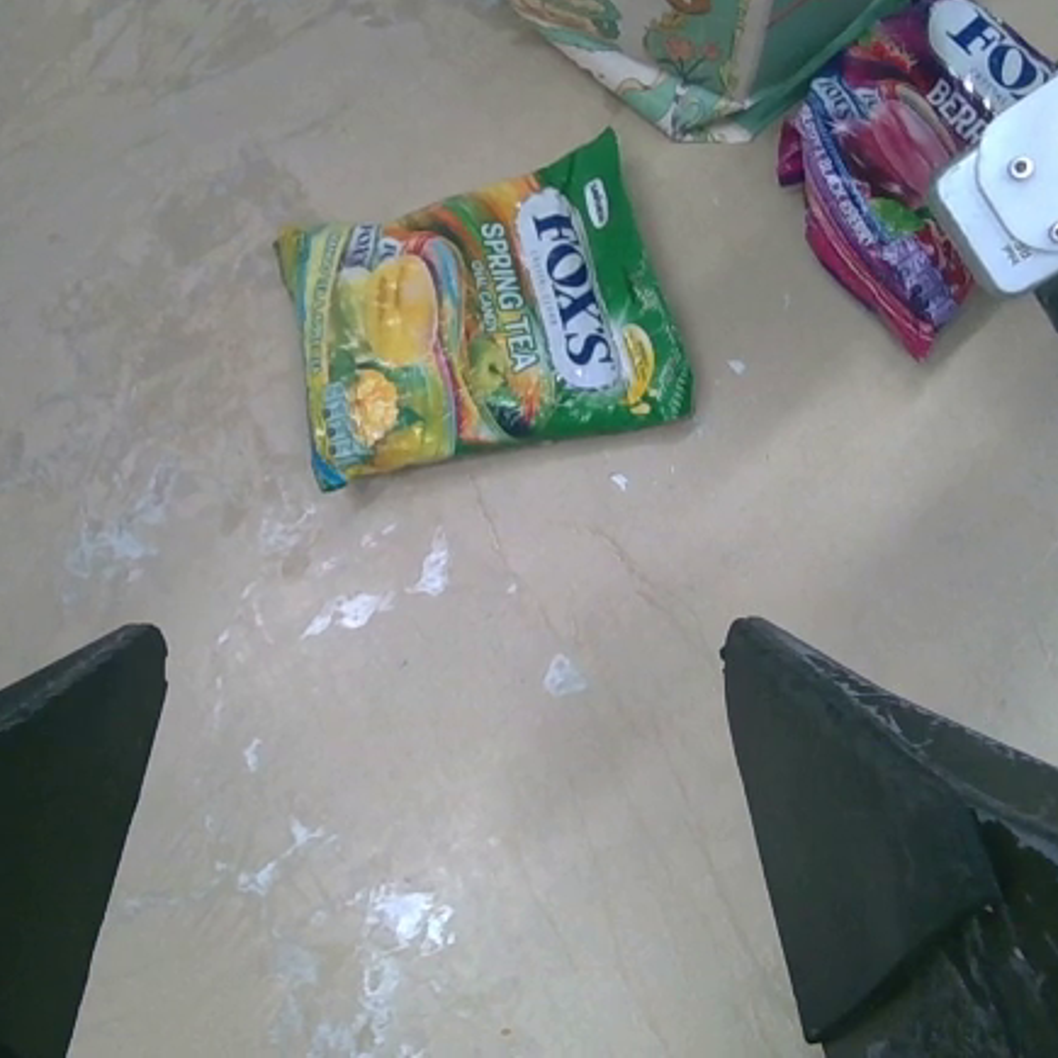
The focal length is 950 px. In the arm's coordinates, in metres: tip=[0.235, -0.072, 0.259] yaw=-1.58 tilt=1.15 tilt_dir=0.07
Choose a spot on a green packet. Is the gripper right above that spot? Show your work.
Green packet: at (494, 317)
Going straight down, the gripper lands at: (572, 733)
Gap right in the image ≈ -0.025 m
Gap up in the image ≈ 0.168 m
Image right, in the arm's axes = (cos(yaw), sin(yaw)) = (cos(-1.58), sin(-1.58)) = (-0.009, -1.000)
Image up, in the arm's axes = (-sin(yaw), cos(yaw)) = (1.000, -0.009)
Move = gap right × image right + gap up × image up = -0.025 × (-0.009, -1.000) + 0.168 × (1.000, -0.009) = (0.168, 0.023) m
Goal = tip + move = (0.235, -0.072) + (0.168, 0.023) = (0.403, -0.049) m
Length of the move = √(0.168² + 0.023²) = 0.170 m
Lined up (within 0.02 m)? 0.170 ≥ 0.02, so no
